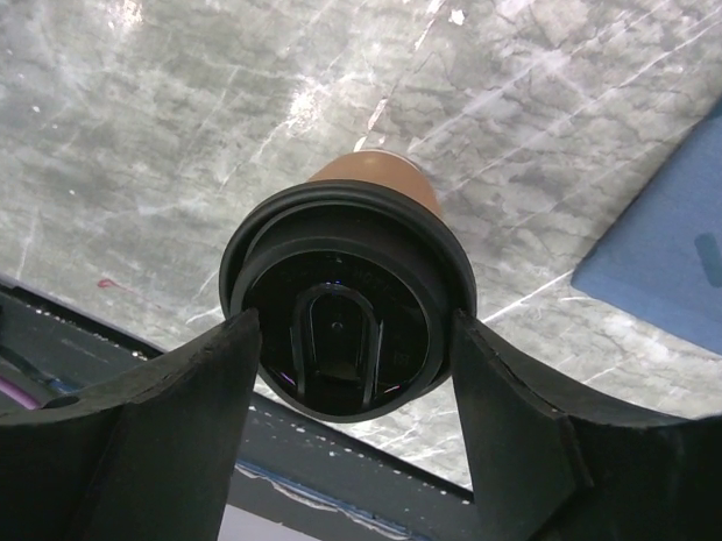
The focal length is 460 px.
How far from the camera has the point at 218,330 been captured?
121mm

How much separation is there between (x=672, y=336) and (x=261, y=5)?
27.7 cm

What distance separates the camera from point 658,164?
0.689 ft

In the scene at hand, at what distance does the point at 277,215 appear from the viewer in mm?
143

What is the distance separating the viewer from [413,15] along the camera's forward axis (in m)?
0.191

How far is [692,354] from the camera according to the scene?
262mm

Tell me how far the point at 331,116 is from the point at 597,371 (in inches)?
8.52

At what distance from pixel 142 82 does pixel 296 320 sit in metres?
0.152

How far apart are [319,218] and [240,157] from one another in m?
0.114

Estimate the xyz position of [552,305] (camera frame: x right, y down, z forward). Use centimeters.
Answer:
(10.8, 2.0, 25.5)

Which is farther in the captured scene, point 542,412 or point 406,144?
point 406,144

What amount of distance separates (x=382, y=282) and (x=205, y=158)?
143 millimetres

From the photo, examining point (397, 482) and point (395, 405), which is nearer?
point (395, 405)

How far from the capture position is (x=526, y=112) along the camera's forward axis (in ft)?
0.673

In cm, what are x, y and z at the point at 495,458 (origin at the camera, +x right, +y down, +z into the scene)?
(2.8, 3.9, 9.4)

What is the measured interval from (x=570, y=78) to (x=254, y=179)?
0.156 m

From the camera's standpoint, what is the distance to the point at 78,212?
0.258m

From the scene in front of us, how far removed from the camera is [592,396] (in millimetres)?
80

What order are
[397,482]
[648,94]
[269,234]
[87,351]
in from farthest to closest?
[397,482], [87,351], [648,94], [269,234]

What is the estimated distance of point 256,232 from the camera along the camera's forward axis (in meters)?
0.148

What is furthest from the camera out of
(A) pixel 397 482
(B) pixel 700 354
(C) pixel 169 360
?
(A) pixel 397 482

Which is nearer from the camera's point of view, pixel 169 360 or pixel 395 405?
pixel 169 360

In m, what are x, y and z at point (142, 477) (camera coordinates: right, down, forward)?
(-0.036, 0.034, 0.075)
